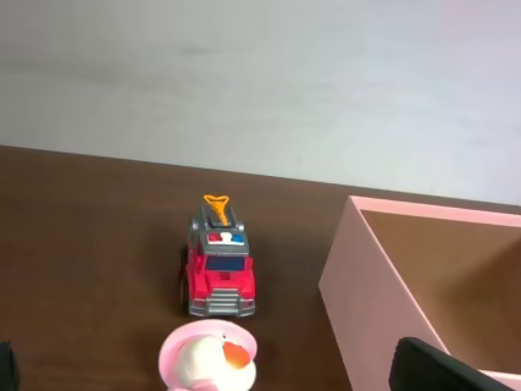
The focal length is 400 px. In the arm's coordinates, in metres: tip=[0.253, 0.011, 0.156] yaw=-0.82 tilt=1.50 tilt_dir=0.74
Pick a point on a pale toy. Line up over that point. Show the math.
Pale toy: pixel (210, 347)
Going straight down, the gripper lands: below the picture
Error right in the picture ≈ 0.018 m
Error up in the picture ≈ 0.112 m
Picture right, in the arm's axes = (cos(yaw), sin(yaw)) = (cos(-0.82), sin(-0.82)) = (0.682, -0.731)
Picture up, in the arm's axes = (-sin(yaw), cos(yaw)) = (0.731, 0.682)
Move = error right × picture right + error up × picture up = 0.018 × (0.682, -0.731) + 0.112 × (0.731, 0.682) = (0.094, 0.063) m
New position = tip + move = (0.253, 0.011) + (0.094, 0.063) = (0.347, 0.074) m
Length of the move = √(0.094² + 0.063²) = 0.113 m
Lined up before the move (within 0.02 m)? 0.113 ≥ 0.02, so no
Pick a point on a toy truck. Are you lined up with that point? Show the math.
Toy truck: pixel (215, 274)
Going straight down, the gripper lands: below the picture
Error right in the picture ≈ 0.022 m
Error up in the picture ≈ 0.188 m
Picture right, in the arm's axes = (cos(yaw), sin(yaw)) = (cos(-0.82), sin(-0.82)) = (0.682, -0.731)
Picture up, in the arm's axes = (-sin(yaw), cos(yaw)) = (0.731, 0.682)
Move = error right × picture right + error up × picture up = 0.022 × (0.682, -0.731) + 0.188 × (0.731, 0.682) = (0.152, 0.112) m
New position = tip + move = (0.253, 0.011) + (0.152, 0.112) = (0.405, 0.123) m
Length of the move = √(0.152² + 0.112²) = 0.189 m
Lined up (within 0.02 m)? 0.189 ≥ 0.02, so no
